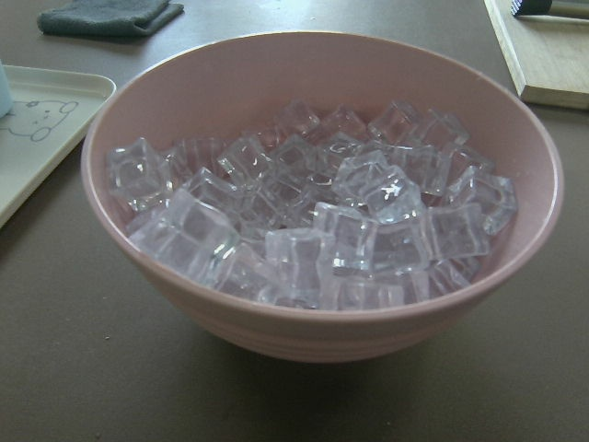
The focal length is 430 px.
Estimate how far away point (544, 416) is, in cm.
20.0
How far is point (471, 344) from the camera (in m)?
0.224
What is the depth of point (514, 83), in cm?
41.4
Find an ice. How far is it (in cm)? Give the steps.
Location: (144, 189)
Edges: (127, 146), (151, 207)
Size in pixels = √((151 − 127)² + (207 − 146)²) = 66 px
Actual size ≈ 2.9 cm
Depth = focal length × actual size / size in pixels = 430 × 2.9 / 66 = 18.9 cm
